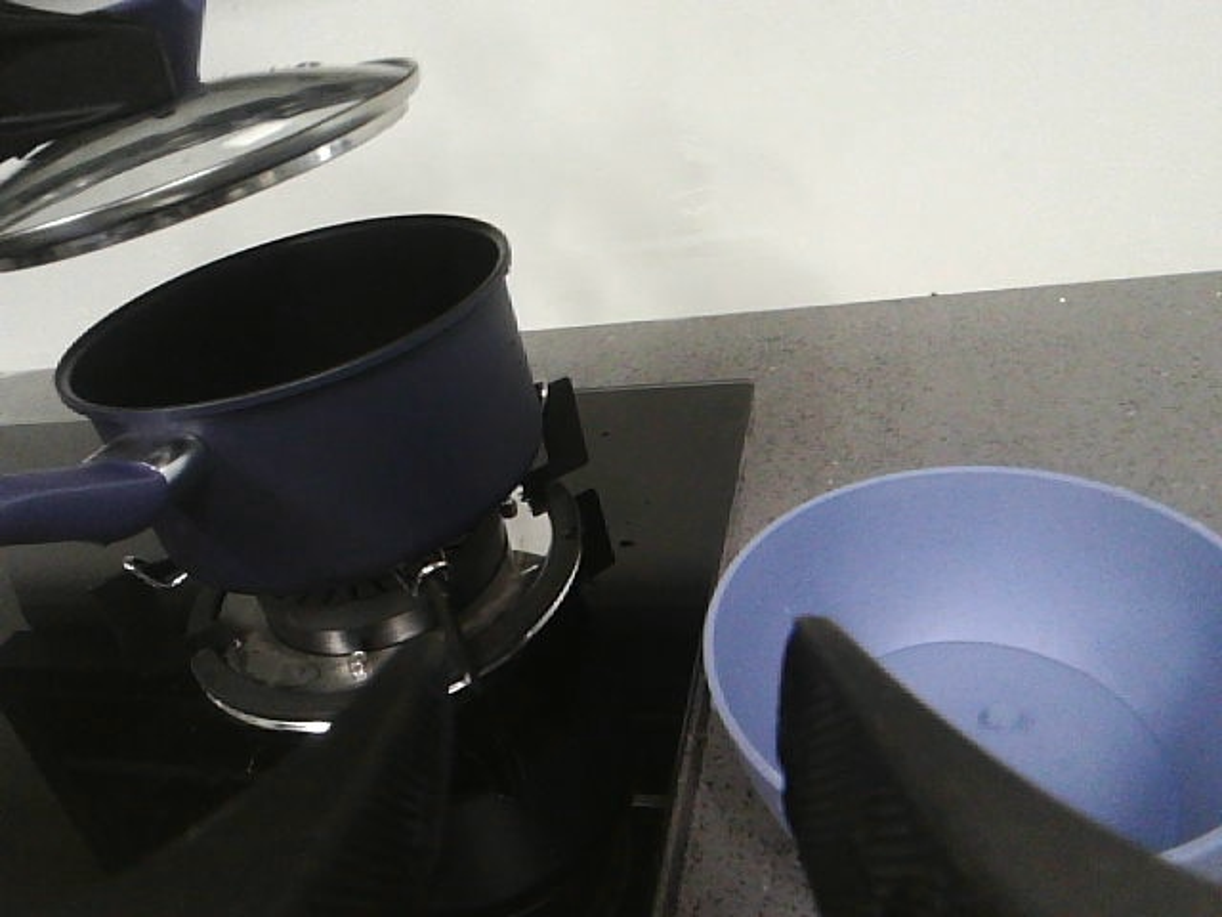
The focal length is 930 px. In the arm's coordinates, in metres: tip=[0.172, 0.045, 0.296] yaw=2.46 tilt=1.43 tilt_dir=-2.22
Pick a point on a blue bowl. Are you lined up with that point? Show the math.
Blue bowl: at (1045, 606)
Spot straight below the gripper: below the picture
Offset right in the picture ~ 0.117 m
Offset up in the picture ~ 0.158 m
Picture right, in the arm's axes = (cos(yaw), sin(yaw)) = (cos(2.46), sin(2.46)) = (-0.777, 0.630)
Picture up, in the arm's axes = (-sin(yaw), cos(yaw)) = (-0.630, -0.777)
Move = offset right * picture right + offset up * picture up = 0.117 * (-0.777, 0.630) + 0.158 * (-0.630, -0.777) = (-0.190, -0.049) m
Target = tip + move = (0.172, 0.045) + (-0.190, -0.049) = (-0.018, -0.004) m
Length of the move = sqrt((-0.190)**2 + (-0.049)**2) = 0.196 m
Lined up (within 0.02 m)? 0.196 >= 0.02, so no
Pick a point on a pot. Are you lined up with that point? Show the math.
Pot: at (312, 409)
Spot straight below the gripper: below the picture
Offset right in the picture ~ -0.103 m
Offset up in the picture ~ 0.178 m
Picture right, in the arm's axes = (cos(yaw), sin(yaw)) = (cos(2.46), sin(2.46)) = (-0.777, 0.630)
Picture up, in the arm's axes = (-sin(yaw), cos(yaw)) = (-0.630, -0.777)
Move = offset right * picture right + offset up * picture up = -0.103 * (-0.777, 0.630) + 0.178 * (-0.630, -0.777) = (-0.032, -0.203) m
Target = tip + move = (0.172, 0.045) + (-0.032, -0.203) = (0.140, -0.158) m
Length of the move = sqrt((-0.032)**2 + (-0.203)**2) = 0.206 m
Lined up (within 0.02 m)? 0.206 >= 0.02, so no
